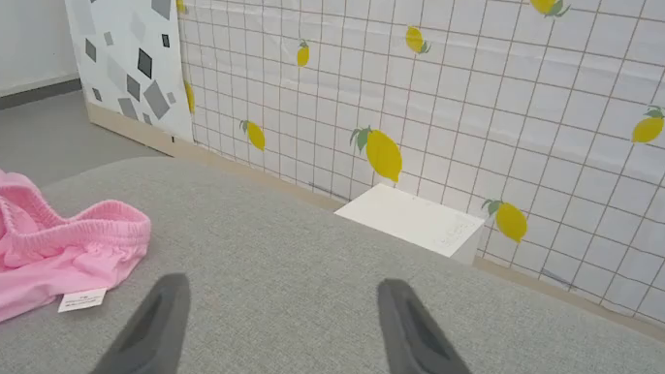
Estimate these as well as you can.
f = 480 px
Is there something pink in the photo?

Yes, a pink cloth item.

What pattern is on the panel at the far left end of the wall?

It has scattered grey and dark angular shapes on a white background.

What's the depth of point (x=327, y=42) in this frame? I need it in m.

Approximately 0.909m.

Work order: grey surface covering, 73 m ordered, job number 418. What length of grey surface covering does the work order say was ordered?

The work order says 73 m was ordered.

Judging by depth only, is point (x=583, y=318) nearer to the viewer than the lemon-patterned grid wall at pixel (x=518, y=44)?

Yes.

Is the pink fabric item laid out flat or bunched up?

It is bunched up in a loose heap.

